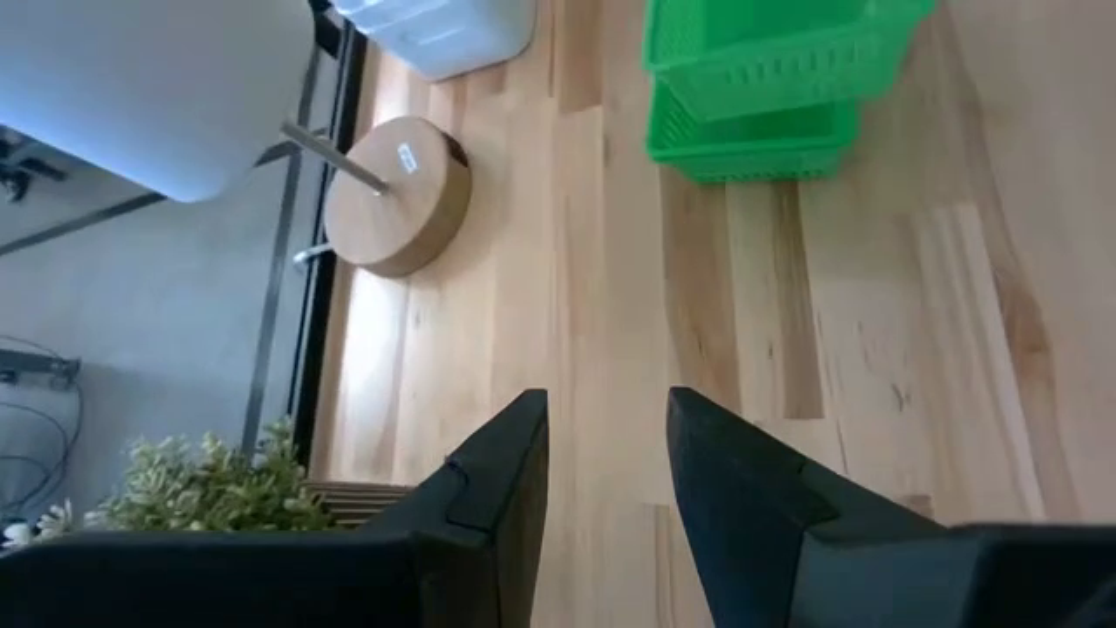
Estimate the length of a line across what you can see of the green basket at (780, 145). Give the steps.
Actual size ≈ 11.2 cm
Edges: (650, 129), (846, 148)
Apparent size = √((846 - 650)² + (148 - 129)²) = 197 px
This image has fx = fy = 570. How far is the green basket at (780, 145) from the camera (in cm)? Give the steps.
Distance = focal length · actual size / apparent size = 570 · 11.2 / 197 = 32.4 cm
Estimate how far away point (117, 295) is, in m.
2.664
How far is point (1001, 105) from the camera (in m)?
0.314
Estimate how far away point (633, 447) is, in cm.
36.2
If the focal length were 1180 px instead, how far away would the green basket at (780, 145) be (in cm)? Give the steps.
Distance = focal length · actual size / apparent size = 1180 · 11.2 / 197 = 67.1 cm
